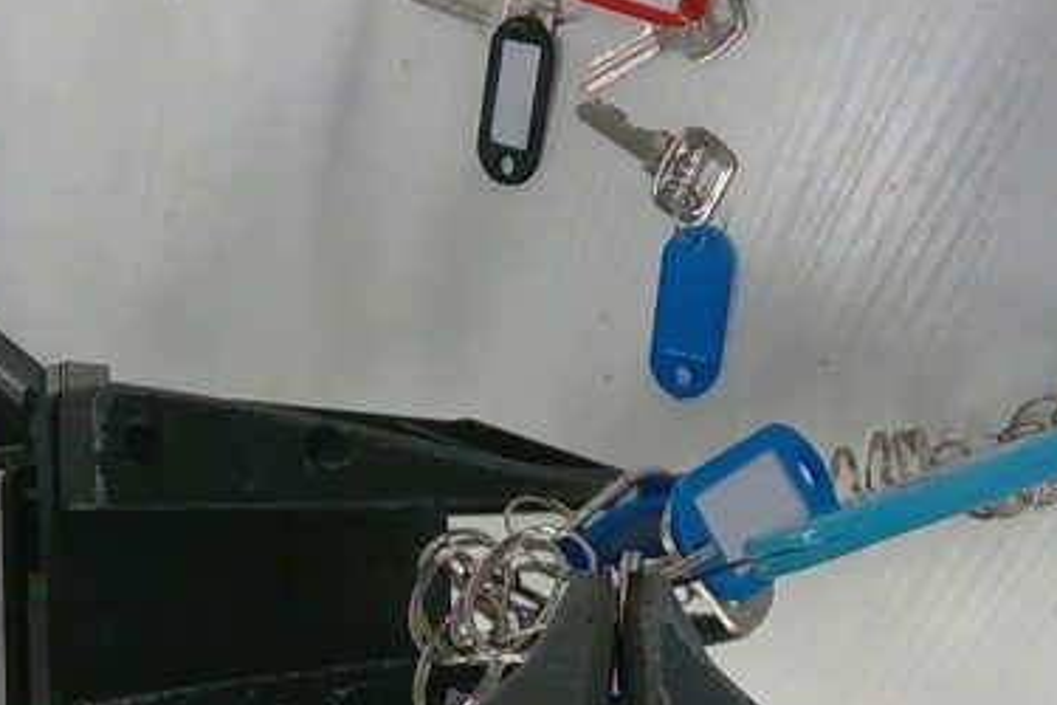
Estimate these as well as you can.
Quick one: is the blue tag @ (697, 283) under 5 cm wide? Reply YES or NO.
YES

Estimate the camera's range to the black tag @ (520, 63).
around 32 cm

